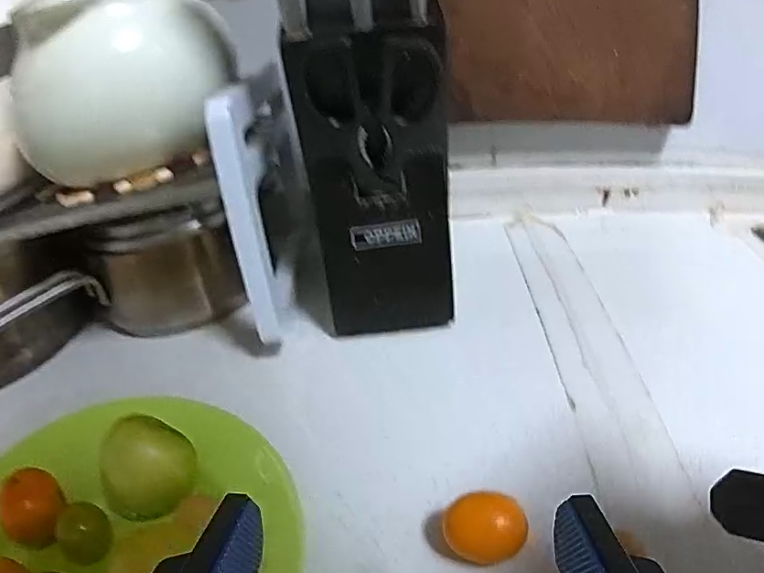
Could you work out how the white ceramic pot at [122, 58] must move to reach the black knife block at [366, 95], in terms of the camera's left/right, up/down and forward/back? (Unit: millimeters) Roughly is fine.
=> right by 133 / down by 25 / forward by 26
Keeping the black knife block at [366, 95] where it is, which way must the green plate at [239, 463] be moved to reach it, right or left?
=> right
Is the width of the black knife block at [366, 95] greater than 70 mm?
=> yes
